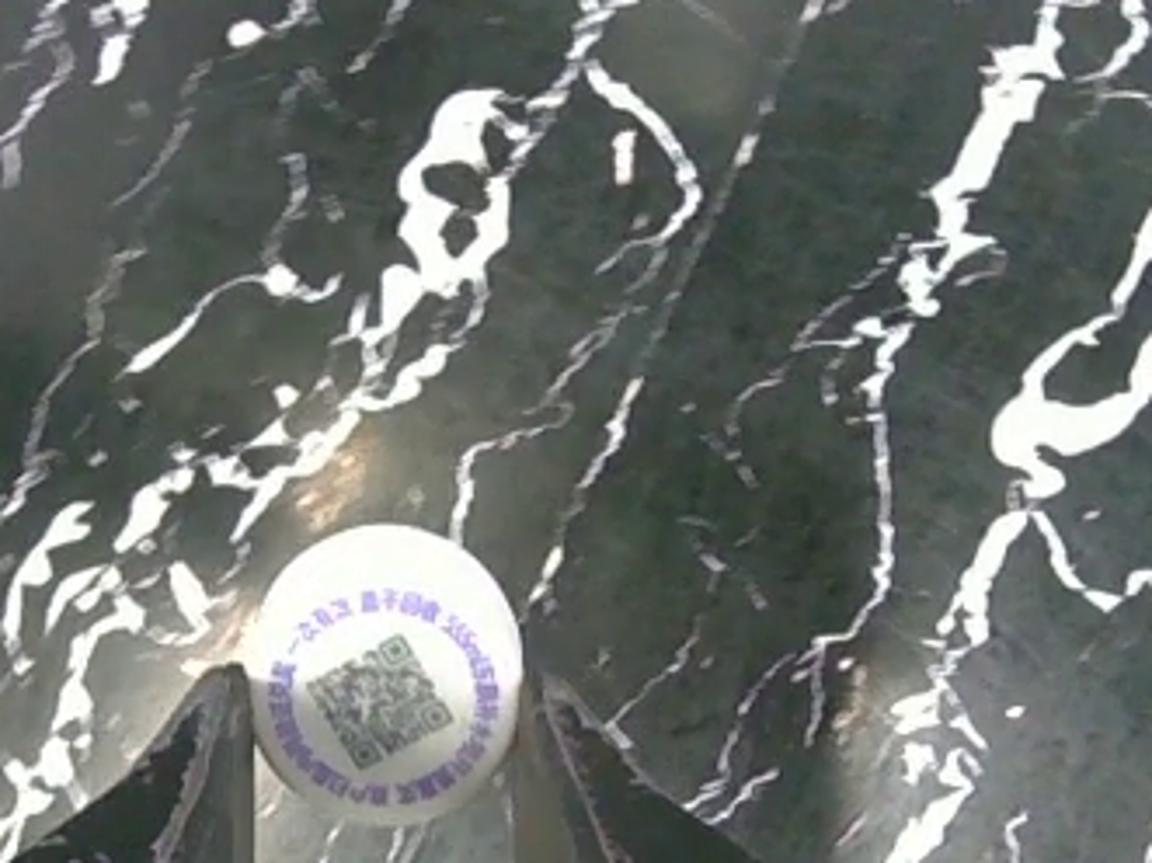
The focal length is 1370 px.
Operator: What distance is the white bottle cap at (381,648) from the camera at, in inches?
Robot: About 5.5 in.
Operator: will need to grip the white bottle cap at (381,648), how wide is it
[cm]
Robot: 2.8 cm
